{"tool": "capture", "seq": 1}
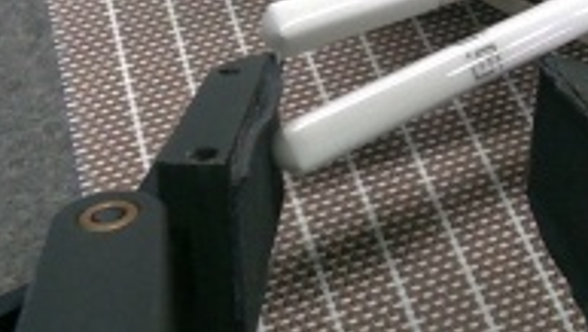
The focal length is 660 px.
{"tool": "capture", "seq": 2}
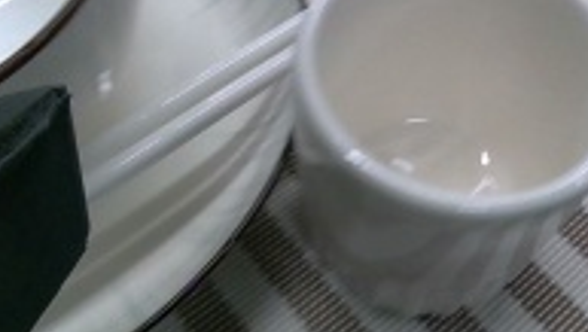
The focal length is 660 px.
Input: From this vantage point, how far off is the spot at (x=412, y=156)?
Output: 18.1 centimetres.
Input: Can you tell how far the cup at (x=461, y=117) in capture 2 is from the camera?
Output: 17.4 centimetres.
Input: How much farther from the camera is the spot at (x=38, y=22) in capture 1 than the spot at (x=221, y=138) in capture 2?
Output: 76.9 centimetres.
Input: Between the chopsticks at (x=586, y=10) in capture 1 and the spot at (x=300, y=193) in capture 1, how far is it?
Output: 6.3 centimetres.
